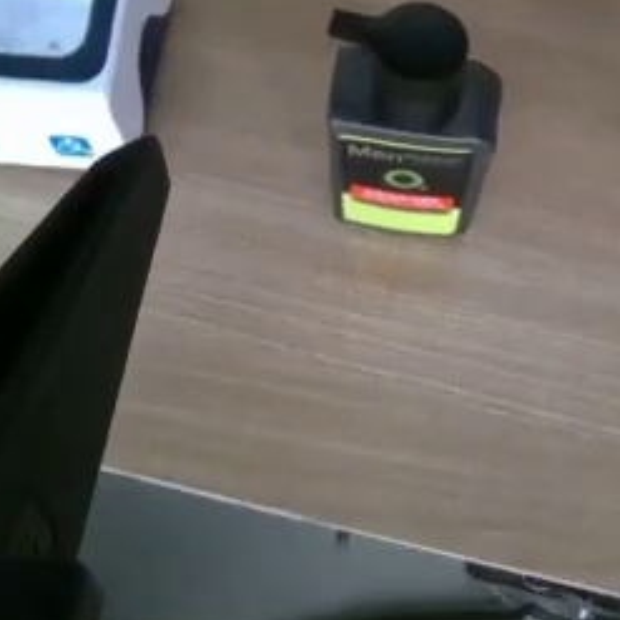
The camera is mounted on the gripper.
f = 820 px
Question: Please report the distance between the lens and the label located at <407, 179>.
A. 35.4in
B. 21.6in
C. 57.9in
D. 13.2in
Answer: D. 13.2in

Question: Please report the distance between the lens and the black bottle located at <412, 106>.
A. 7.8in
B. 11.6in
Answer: B. 11.6in

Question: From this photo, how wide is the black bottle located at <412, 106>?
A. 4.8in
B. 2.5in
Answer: B. 2.5in

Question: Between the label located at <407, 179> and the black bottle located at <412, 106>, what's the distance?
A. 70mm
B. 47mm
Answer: B. 47mm

